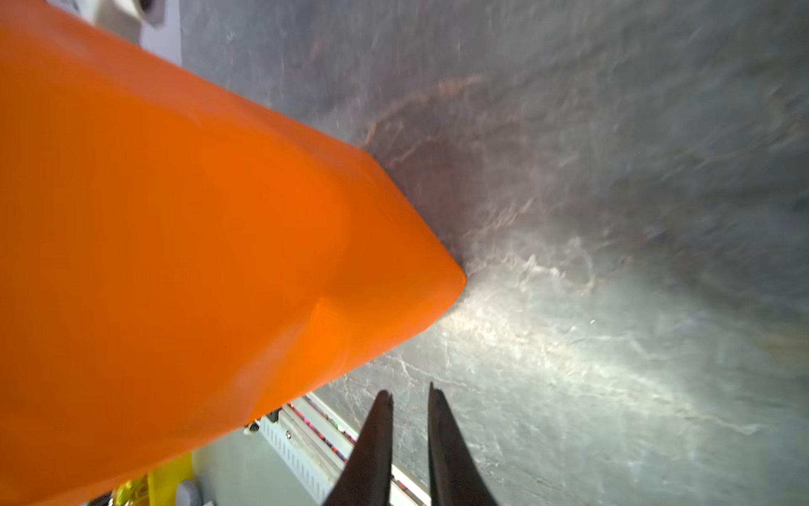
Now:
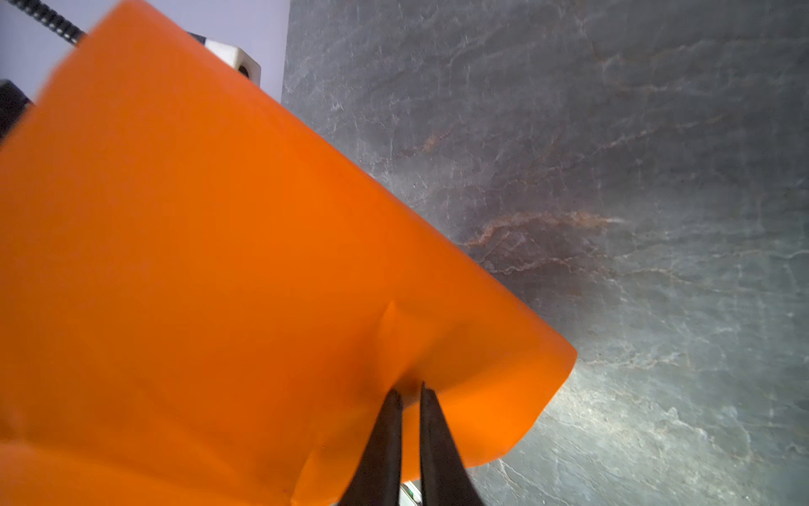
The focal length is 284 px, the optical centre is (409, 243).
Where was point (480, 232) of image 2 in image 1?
[366, 131]
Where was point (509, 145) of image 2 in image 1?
[381, 28]
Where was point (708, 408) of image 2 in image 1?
[558, 245]
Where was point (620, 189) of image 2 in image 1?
[475, 44]
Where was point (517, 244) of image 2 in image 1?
[397, 133]
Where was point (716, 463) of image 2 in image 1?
[567, 297]
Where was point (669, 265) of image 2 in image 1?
[520, 110]
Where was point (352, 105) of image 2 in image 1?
[244, 29]
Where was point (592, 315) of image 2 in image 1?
[462, 185]
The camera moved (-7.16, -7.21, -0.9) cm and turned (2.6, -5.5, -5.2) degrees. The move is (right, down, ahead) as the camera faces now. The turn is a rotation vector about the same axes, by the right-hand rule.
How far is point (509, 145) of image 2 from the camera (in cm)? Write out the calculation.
In image 1: (381, 28)
Lens distortion: small, but non-square pixels can throw off triangulation
Estimated depth: about 24.4 cm
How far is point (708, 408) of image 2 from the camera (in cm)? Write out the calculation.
In image 1: (558, 245)
Lens distortion: small, but non-square pixels can throw off triangulation
Estimated depth: about 16.3 cm
